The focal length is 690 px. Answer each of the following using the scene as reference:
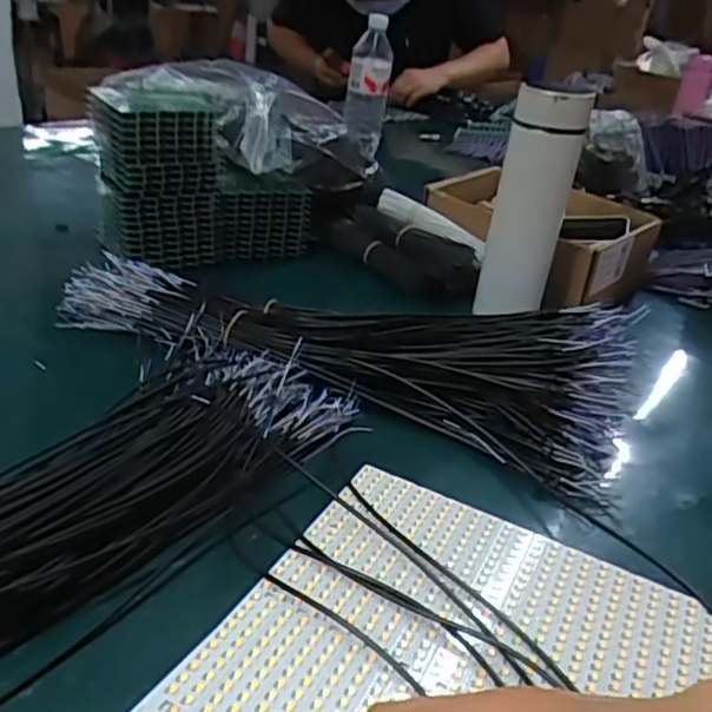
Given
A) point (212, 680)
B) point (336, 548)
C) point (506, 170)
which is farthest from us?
point (506, 170)

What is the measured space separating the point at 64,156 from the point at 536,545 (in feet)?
3.191

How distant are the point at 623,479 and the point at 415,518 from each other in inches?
6.95

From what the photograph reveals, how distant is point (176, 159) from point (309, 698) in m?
0.550

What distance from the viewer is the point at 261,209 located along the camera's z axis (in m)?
0.772

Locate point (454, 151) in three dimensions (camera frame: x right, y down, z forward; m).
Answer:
(0.223, -0.463, 1.572)

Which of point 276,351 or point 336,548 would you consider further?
point 276,351

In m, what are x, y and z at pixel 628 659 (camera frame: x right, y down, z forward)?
(0.128, 0.142, 0.325)

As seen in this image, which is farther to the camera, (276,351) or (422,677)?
(276,351)

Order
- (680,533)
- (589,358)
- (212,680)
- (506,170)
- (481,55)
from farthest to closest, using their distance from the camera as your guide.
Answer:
(481,55) → (506,170) → (589,358) → (680,533) → (212,680)

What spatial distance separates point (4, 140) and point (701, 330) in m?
1.005

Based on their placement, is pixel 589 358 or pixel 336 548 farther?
pixel 589 358

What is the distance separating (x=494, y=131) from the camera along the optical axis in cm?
158.7

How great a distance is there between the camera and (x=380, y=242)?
79.6 centimetres

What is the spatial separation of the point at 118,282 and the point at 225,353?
12.6 cm

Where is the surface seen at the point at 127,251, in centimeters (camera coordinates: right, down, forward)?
(-23.3, -10.7, 71.0)

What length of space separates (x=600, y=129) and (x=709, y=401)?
62.2 cm

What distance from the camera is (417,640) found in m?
0.322

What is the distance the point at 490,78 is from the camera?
2.256 meters

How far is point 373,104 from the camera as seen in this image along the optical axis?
4.564ft

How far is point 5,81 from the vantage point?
2167 mm

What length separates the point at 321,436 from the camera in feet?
1.618

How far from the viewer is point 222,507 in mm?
412
